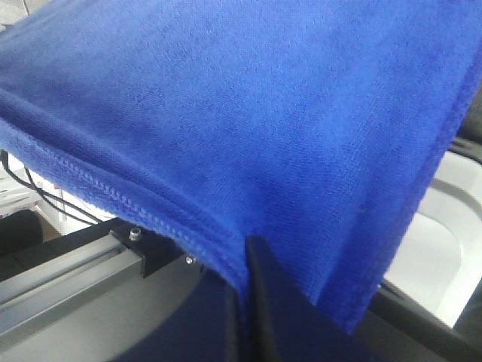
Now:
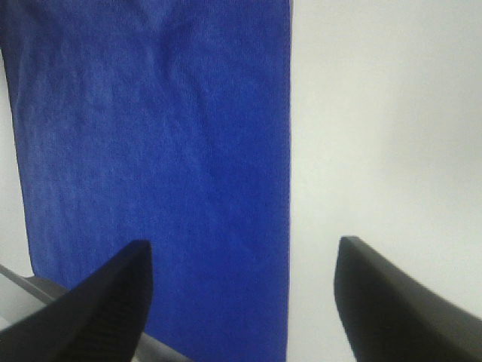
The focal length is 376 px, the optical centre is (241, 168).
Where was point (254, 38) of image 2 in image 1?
out of view
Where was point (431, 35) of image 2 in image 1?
out of view
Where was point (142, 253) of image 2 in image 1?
on the gripper
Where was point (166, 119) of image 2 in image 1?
out of view
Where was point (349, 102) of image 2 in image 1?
out of view
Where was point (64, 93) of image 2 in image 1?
out of view
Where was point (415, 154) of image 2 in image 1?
out of view
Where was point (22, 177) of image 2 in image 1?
out of view
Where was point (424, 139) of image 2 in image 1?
out of view
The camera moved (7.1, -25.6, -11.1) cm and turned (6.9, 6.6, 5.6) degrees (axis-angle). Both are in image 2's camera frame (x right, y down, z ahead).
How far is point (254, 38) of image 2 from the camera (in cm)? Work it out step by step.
Match in image 1: out of view, so can't triangulate
Depth by eye ≈ 26.8 cm
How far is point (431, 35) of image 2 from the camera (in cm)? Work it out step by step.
Match in image 1: out of view, so can't triangulate
Depth by eye ≈ 22.3 cm
